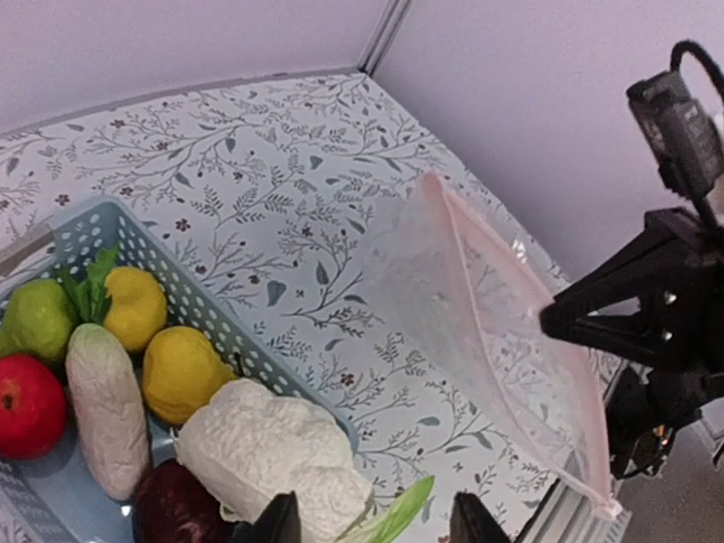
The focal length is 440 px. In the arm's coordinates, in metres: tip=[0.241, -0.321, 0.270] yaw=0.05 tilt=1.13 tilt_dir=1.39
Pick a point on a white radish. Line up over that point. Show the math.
White radish: at (106, 391)
Spot straight below the gripper: (225, 540)
Gap right in the picture ≈ -0.106 m
Gap up in the picture ≈ 0.083 m
Picture right, in the arm's axes = (cos(yaw), sin(yaw)) = (cos(0.05), sin(0.05)) = (0.999, 0.050)
Picture up, in the arm's axes = (-sin(yaw), cos(yaw)) = (-0.050, 0.999)
Move = gap right × picture right + gap up × picture up = -0.106 × (0.999, 0.050) + 0.083 × (-0.050, 0.999) = (-0.110, 0.078) m
Target = tip + move = (0.241, -0.321) + (-0.110, 0.078) = (0.131, -0.243) m
Distance to move = √((-0.110)² + 0.078²) = 0.135 m
Lined up before moving (within 0.02 m)? 0.135 ≥ 0.02, so no
